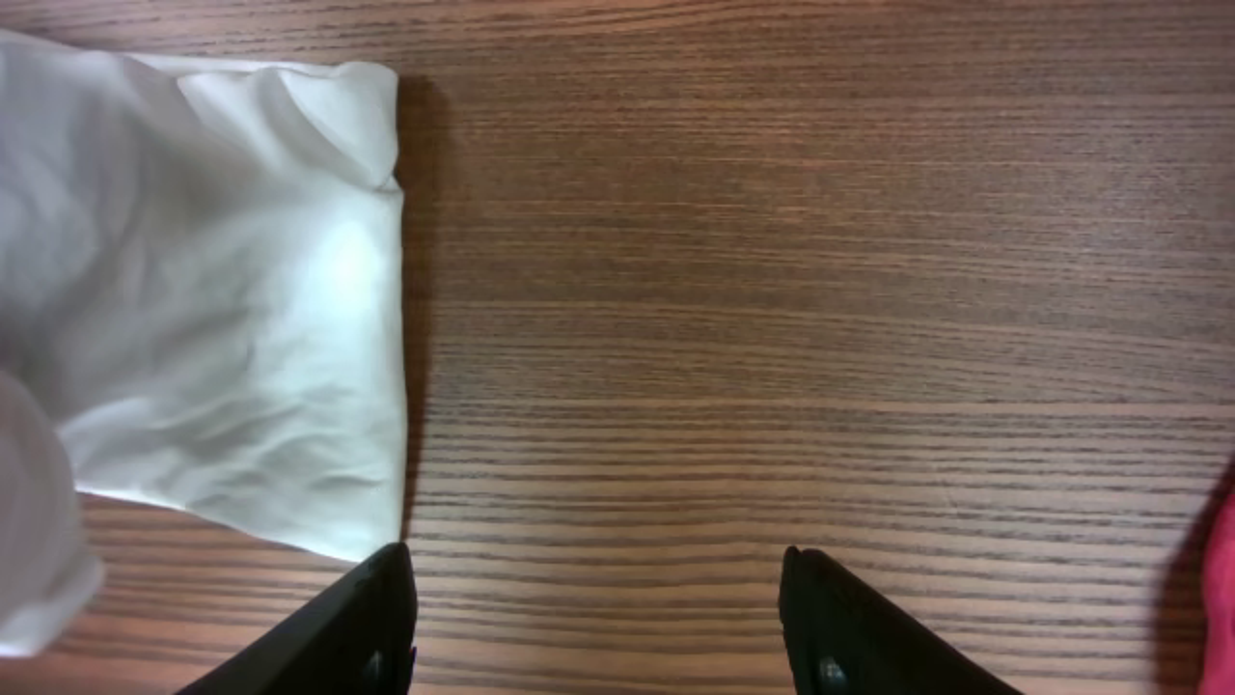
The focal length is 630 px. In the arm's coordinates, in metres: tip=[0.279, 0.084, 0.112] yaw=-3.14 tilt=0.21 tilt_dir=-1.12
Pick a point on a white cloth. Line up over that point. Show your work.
White cloth: at (203, 195)
Where the gripper would land: (647, 362)
Error right in the image: about -0.157 m
Error up in the image: about 0.054 m
Image right, in the arm's axes = (cos(yaw), sin(yaw)) = (cos(-3.14), sin(-3.14)) = (-1.000, -0.002)
Image up, in the arm's axes = (-sin(yaw), cos(yaw)) = (0.002, -1.000)
Move = error right * image right + error up * image up = -0.157 * (-1.000, -0.002) + 0.054 * (0.002, -1.000) = (0.157, -0.054) m
Goal = tip + move = (0.279, 0.084) + (0.157, -0.054) = (0.436, 0.030) m
Length of the move = sqrt(0.157^2 + (-0.054)^2) = 0.166 m
Lined up already (within 0.02 m)? 0.166 >= 0.02, so no
